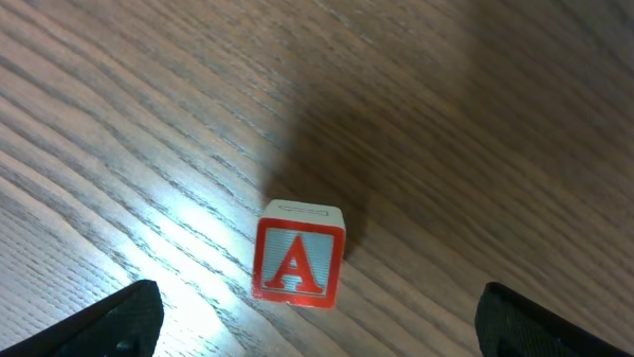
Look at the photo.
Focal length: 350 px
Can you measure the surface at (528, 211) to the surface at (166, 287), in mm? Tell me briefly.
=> Roughly 160mm.
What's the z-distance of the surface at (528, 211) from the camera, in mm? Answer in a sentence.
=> I'd estimate 145mm.
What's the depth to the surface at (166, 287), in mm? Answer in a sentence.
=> I'd estimate 150mm.
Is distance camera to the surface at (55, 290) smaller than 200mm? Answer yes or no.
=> yes
